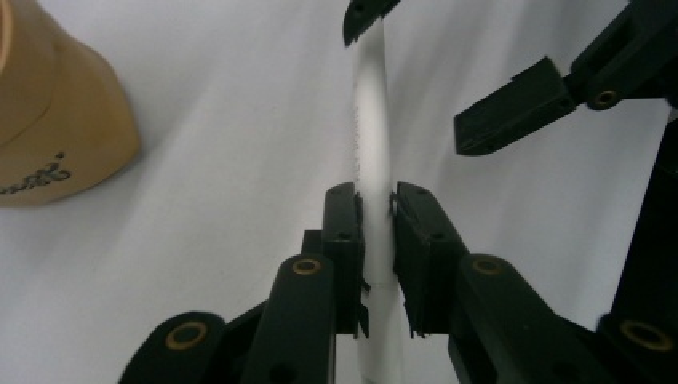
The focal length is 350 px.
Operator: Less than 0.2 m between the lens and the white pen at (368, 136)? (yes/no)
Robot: Yes
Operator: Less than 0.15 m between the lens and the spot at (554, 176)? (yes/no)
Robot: No
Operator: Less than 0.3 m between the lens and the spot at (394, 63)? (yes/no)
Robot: Yes
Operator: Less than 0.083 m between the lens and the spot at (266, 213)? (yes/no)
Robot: No
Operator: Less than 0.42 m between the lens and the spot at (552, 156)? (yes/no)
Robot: Yes
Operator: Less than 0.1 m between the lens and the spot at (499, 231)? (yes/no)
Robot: No
